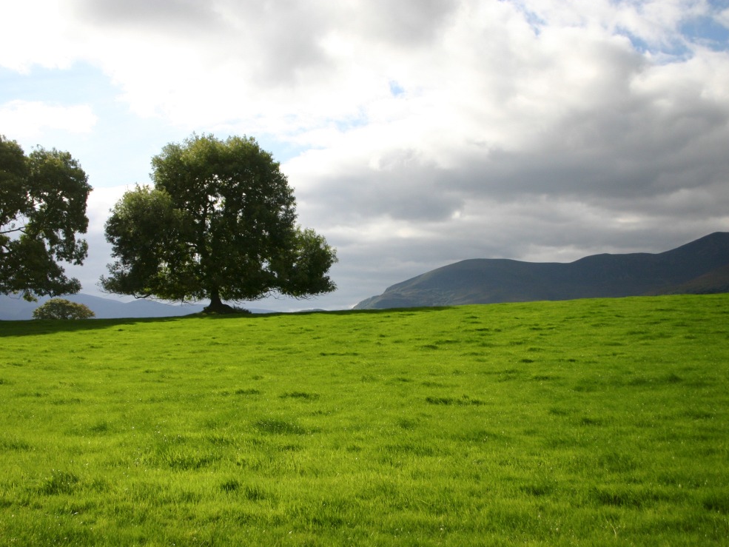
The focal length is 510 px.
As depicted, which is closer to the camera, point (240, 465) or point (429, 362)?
point (240, 465)

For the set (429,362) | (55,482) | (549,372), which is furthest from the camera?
(429,362)

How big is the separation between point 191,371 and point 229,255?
35.5m

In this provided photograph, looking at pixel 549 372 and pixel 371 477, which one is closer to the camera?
pixel 371 477

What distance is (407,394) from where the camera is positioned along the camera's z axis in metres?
16.9

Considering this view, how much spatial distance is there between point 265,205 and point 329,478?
176 ft

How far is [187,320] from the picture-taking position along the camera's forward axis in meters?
46.1

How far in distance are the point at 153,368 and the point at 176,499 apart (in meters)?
16.0

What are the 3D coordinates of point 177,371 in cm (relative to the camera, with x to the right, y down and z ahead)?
(-827, 434, 2247)

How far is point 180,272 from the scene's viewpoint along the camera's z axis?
190 ft

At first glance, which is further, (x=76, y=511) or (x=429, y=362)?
(x=429, y=362)

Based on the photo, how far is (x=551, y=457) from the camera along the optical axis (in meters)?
10.5

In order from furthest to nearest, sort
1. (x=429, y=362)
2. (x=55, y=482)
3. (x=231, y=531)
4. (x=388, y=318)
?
1. (x=388, y=318)
2. (x=429, y=362)
3. (x=55, y=482)
4. (x=231, y=531)

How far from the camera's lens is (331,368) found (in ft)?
72.8

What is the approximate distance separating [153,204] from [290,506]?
5134 cm

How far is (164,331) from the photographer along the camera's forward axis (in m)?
38.4

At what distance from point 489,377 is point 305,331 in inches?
744

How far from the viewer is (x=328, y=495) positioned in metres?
8.57

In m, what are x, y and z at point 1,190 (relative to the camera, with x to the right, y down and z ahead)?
(-35.08, -7.98, 48.67)

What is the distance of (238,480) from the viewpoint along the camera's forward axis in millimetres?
9263

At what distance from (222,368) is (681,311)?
28.7 metres

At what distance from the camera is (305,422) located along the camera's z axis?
13.6m

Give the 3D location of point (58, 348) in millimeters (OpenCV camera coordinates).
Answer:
(-18805, 4610, 31005)
